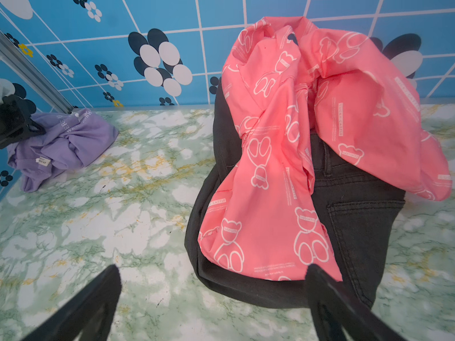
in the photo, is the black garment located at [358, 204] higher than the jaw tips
Yes.
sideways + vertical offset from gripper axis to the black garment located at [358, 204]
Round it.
It's 20 centimetres to the right and 7 centimetres down in the gripper's frame.
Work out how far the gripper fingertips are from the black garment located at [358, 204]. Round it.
Close to 26 centimetres.
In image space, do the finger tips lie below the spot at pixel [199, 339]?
No.
